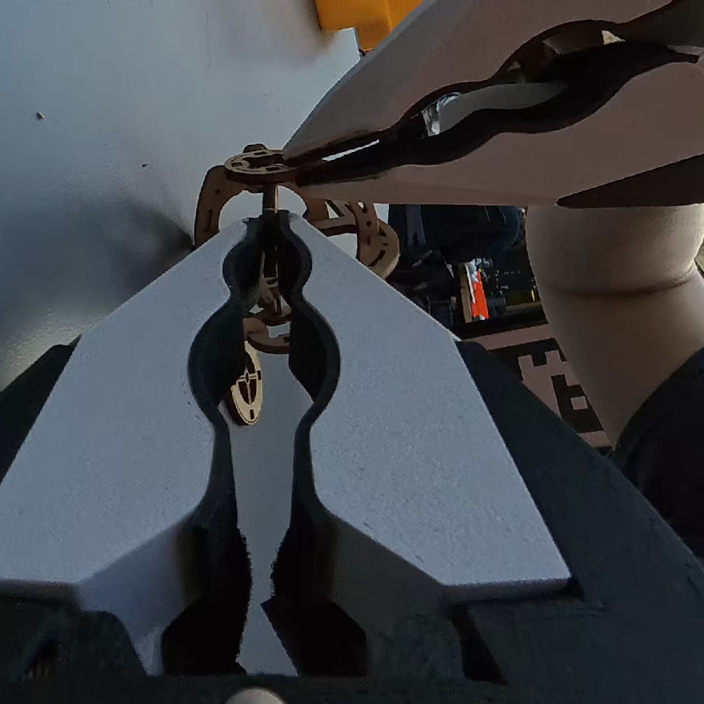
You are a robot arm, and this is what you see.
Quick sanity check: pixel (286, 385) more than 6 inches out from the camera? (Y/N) Y
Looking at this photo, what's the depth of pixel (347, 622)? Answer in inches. 8.4
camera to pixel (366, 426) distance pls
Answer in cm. 8.4
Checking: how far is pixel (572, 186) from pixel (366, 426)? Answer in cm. 10.6
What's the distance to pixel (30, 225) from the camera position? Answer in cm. 11.2
